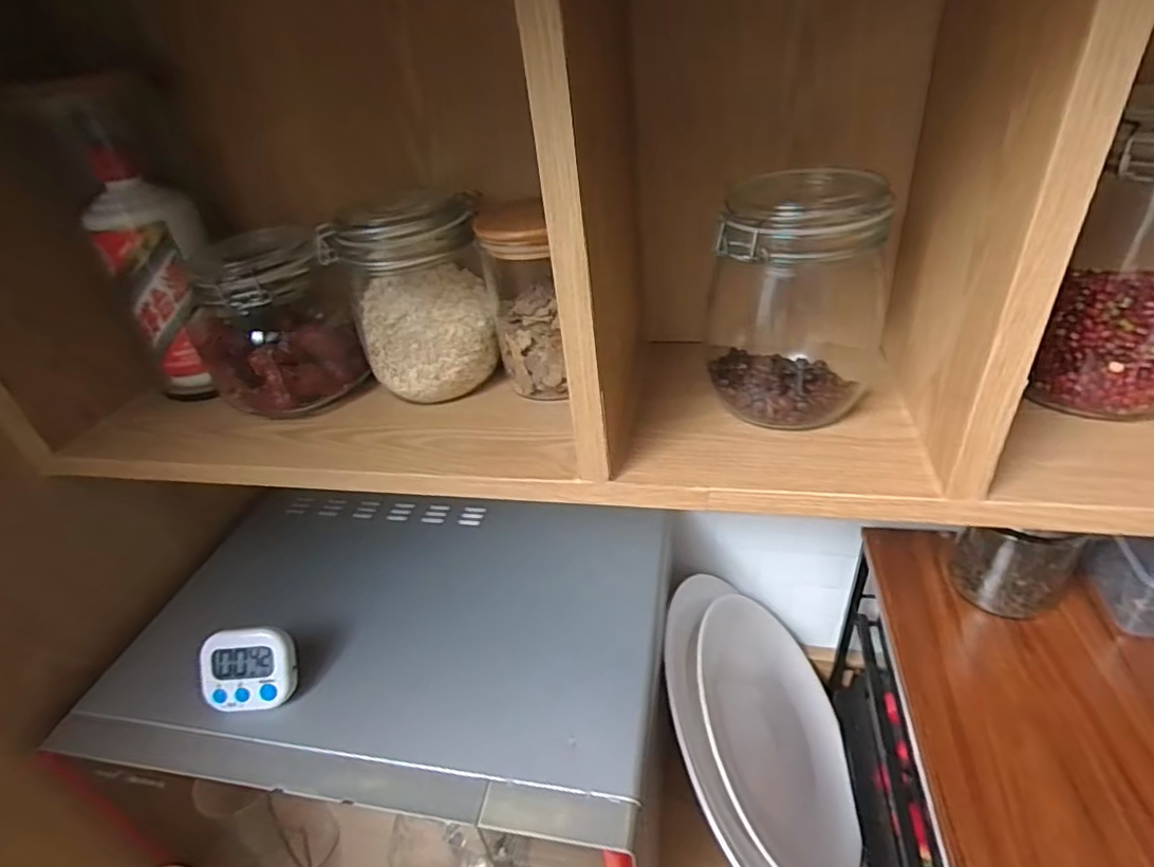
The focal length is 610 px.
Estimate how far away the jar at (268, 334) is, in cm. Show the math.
Opposite edges: (243, 233), (304, 415)
True size ≈ 14.7 cm
Size in pixels = sqrt((304 - 243)^2 + (415 - 233)^2) = 192 px
Depth = focal length * true size / size in pixels = 610 * 14.7 / 192 = 46.7 cm
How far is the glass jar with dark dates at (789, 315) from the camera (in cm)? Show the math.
Opposite edges: (810, 168), (784, 430)
True size ≈ 16.4 cm
Size in pixels = sqrt((810 - 784)^2 + (430 - 168)^2) = 263 px
Depth = focal length * true size / size in pixels = 610 * 16.4 / 263 = 38.0 cm
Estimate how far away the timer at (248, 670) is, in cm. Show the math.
Opposite edges: (199, 669), (298, 669)
True size ≈ 7.4 cm
Size in pixels = 298 - 199 = 99 px
Depth = focal length * true size / size in pixels = 610 * 7.4 / 99 = 45.6 cm
